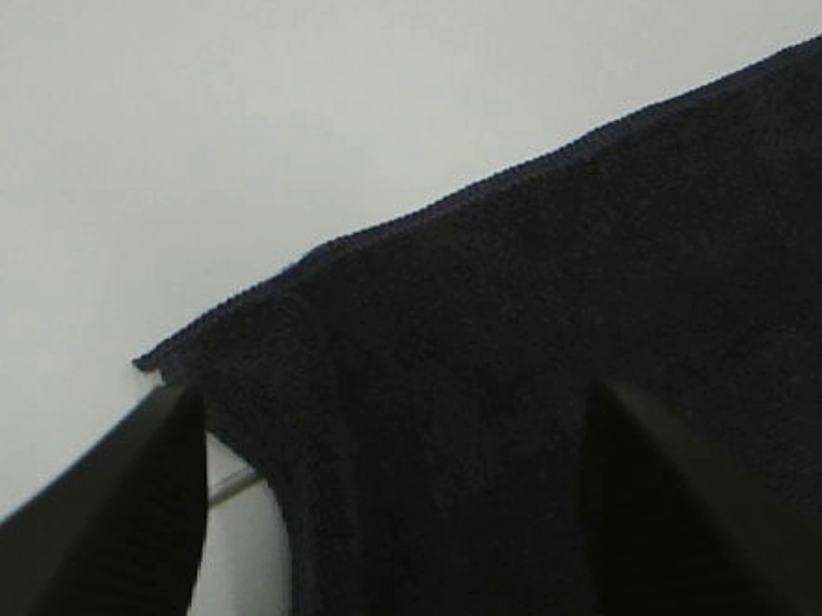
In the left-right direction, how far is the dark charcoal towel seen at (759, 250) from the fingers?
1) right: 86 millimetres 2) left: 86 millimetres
1) right: 86 millimetres
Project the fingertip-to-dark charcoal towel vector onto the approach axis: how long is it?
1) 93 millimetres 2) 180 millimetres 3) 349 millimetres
1) 93 millimetres
